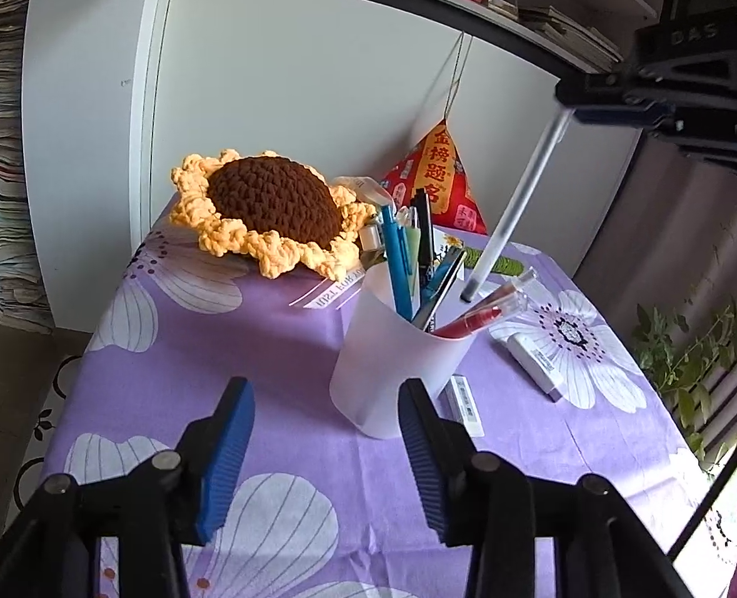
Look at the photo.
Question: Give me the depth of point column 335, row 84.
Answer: about 22.7 inches

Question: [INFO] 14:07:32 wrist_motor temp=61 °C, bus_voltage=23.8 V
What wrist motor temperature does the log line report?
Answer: The log reports a wrist motor temperature of 61 °C.

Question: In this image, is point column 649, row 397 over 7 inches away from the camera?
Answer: yep

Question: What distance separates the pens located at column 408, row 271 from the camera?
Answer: about 8.8 inches

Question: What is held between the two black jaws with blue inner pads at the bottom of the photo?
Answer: Nothing

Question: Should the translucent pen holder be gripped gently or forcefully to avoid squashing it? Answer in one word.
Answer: Gently

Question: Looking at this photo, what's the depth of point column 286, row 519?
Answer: about 6.9 inches

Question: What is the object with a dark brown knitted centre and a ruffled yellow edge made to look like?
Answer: A sunflower

